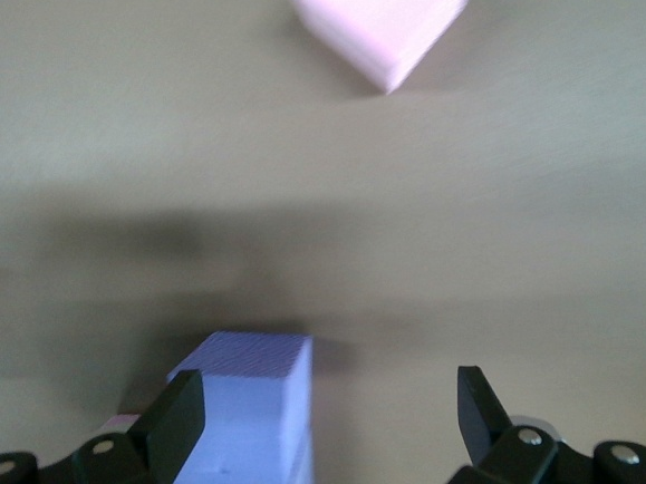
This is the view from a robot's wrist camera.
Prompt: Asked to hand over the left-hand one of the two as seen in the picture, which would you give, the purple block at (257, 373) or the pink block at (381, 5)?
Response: the purple block

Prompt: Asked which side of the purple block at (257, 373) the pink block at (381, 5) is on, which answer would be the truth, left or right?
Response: right

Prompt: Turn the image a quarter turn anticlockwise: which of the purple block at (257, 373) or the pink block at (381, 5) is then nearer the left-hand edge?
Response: the pink block

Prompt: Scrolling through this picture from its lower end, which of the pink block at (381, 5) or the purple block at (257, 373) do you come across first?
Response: the purple block

